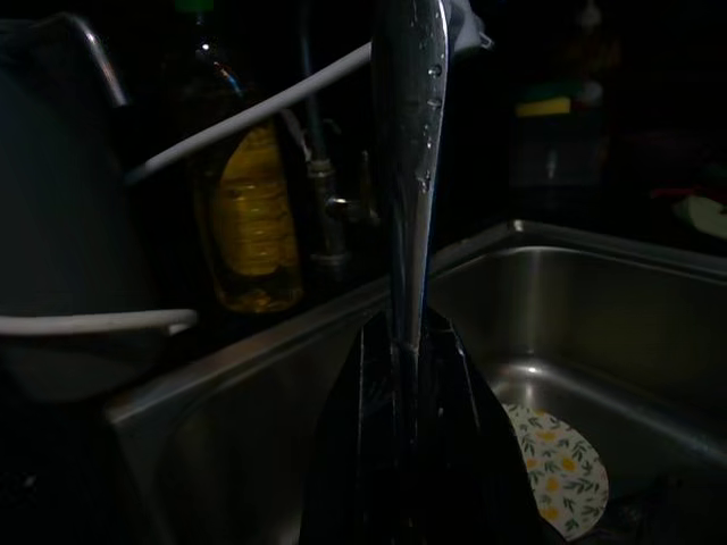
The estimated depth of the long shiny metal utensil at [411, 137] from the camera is 81 mm.
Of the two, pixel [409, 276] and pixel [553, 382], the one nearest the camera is pixel [409, 276].
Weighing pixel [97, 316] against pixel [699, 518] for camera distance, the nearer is pixel [97, 316].
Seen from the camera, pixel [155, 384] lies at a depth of 357 mm.
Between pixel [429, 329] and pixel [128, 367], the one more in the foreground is pixel [429, 329].
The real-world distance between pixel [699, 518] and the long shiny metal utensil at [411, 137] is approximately 508 mm.
